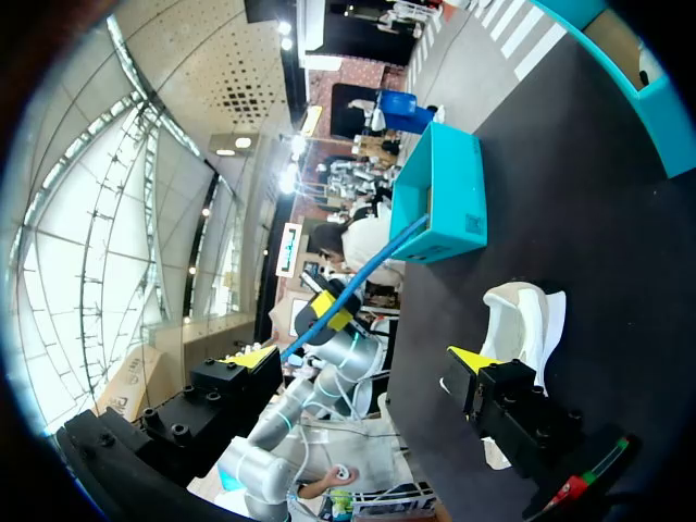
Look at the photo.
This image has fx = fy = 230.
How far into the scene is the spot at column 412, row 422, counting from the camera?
~0.63 metres.
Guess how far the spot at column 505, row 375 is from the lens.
~0.06 metres.
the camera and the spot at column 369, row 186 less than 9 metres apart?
Yes.
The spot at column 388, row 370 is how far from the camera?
~1.55 metres.
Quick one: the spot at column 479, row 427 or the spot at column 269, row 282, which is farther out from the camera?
The spot at column 269, row 282.
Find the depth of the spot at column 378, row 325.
~1.50 metres.
